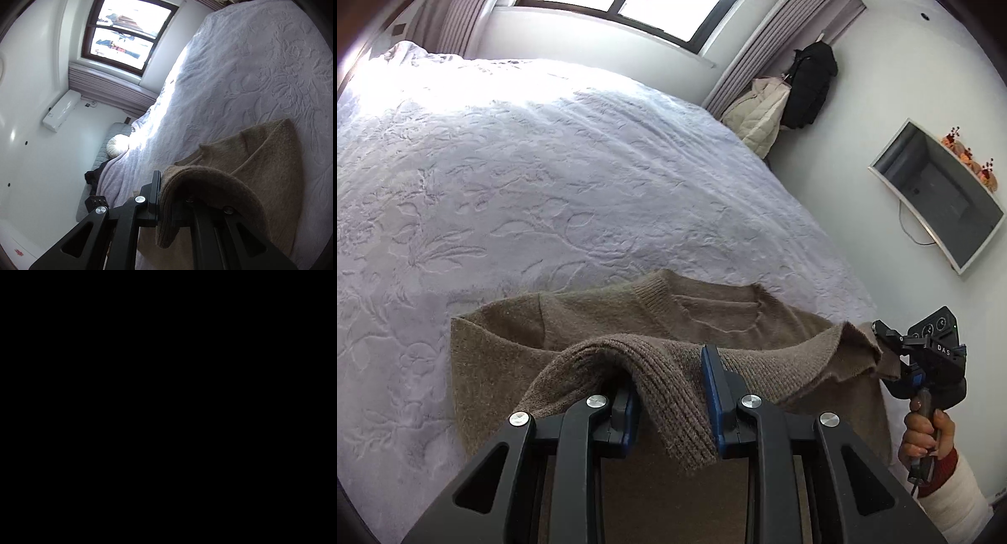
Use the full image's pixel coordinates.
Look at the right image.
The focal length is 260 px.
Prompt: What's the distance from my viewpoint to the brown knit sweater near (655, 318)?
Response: It's roughly 20.3 cm from the lens.

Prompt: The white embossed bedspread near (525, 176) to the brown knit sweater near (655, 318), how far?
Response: roughly 22.3 cm

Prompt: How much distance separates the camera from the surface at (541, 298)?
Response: About 16.8 cm from the camera.

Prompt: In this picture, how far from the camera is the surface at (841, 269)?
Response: 46.9 cm from the camera.

